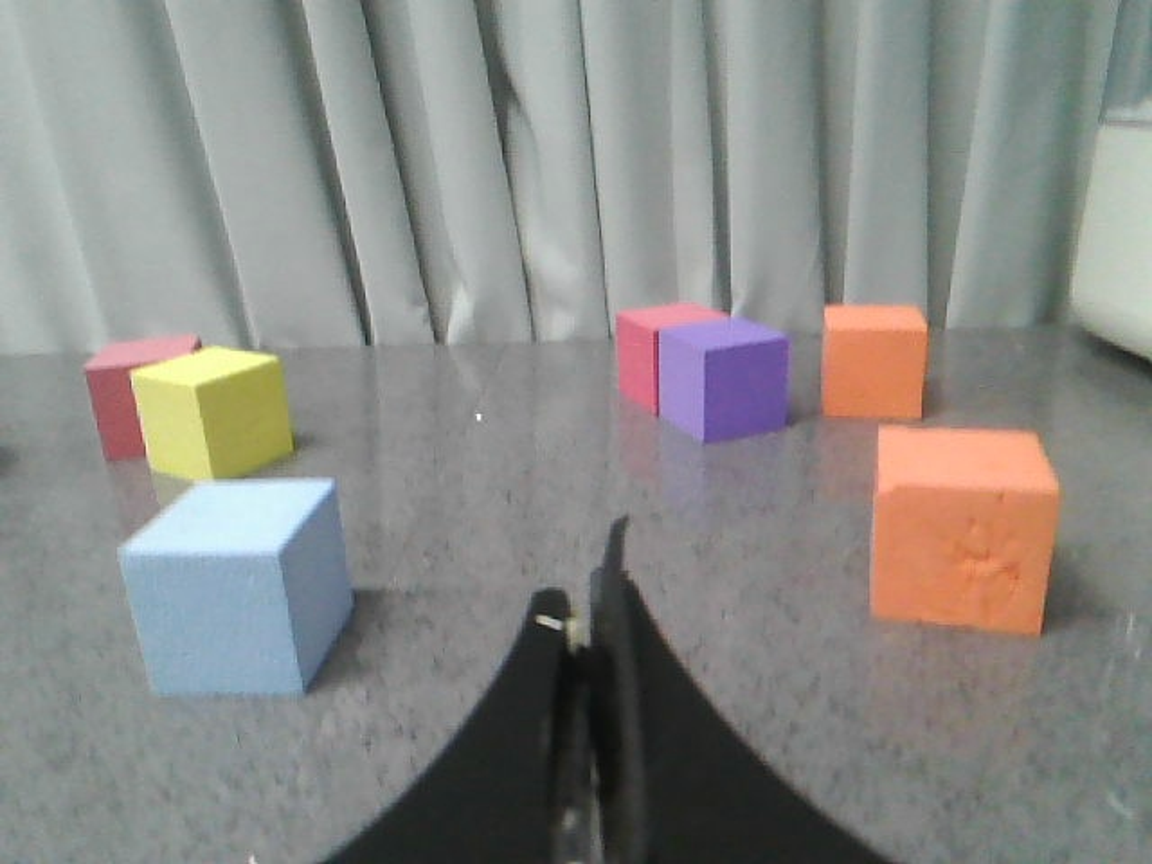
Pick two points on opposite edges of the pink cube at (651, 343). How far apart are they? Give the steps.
True size ≈ 7.5 cm
Edge pixels: (619, 390), (680, 303)
Size in the image = √((680 − 619)² + (390 − 303)²) = 106 px
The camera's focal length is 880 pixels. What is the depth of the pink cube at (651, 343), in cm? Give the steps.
Depth = focal length × true size / size in the image = 880 × 7.5 / 106 = 62.3 cm
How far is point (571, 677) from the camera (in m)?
0.095
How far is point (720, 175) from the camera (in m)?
0.753
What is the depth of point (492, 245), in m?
0.773
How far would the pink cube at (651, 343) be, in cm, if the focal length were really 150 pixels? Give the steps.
Depth = focal length × true size / size in the image = 150 × 7.5 / 106 = 10.6 cm
